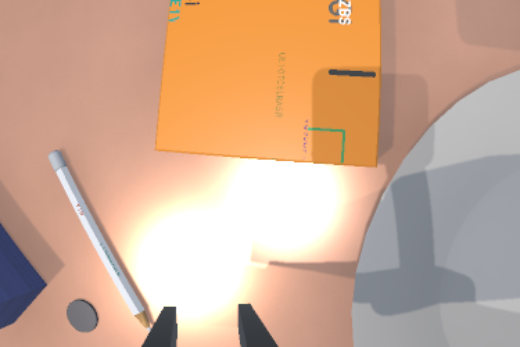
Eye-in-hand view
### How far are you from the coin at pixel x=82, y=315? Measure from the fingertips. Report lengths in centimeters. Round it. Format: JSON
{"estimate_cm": 10}

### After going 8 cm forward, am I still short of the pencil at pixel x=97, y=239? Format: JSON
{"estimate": false}

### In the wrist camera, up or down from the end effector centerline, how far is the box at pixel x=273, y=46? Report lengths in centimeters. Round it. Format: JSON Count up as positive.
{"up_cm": 9}

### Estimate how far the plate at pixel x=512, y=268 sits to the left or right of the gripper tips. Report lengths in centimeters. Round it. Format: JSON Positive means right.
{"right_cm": 14}

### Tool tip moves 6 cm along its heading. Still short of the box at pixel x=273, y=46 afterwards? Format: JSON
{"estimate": false}

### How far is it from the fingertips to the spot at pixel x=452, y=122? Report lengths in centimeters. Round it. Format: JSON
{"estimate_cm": 12}

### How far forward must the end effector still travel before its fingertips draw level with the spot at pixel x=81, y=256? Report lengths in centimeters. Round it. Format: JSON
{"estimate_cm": 7}

